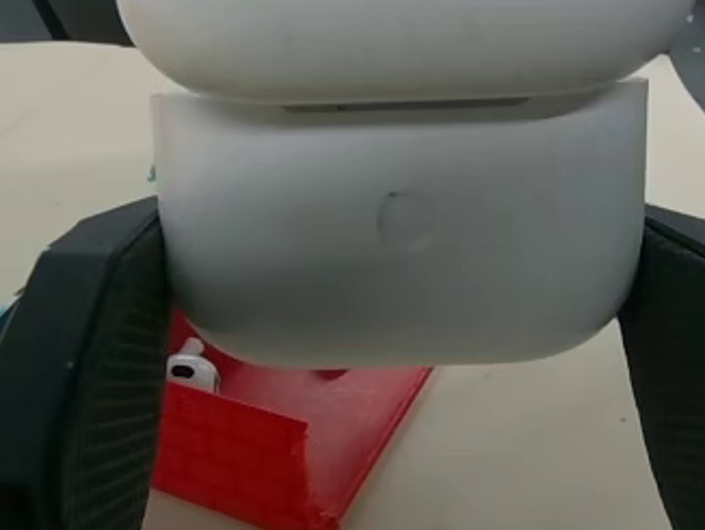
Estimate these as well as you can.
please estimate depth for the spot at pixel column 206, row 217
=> ~8.3cm
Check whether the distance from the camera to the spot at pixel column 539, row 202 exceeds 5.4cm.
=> Yes
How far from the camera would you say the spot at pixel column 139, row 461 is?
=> ~8.1cm
